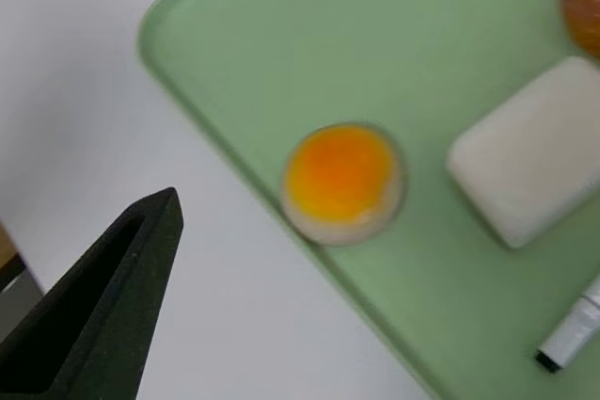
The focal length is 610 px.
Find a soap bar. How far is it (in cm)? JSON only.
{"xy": [565, 134], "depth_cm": 28.8}
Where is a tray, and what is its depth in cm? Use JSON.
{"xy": [360, 11], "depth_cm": 36.8}
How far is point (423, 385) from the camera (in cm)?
29.7
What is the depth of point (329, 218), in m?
0.31
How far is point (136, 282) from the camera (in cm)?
9.5
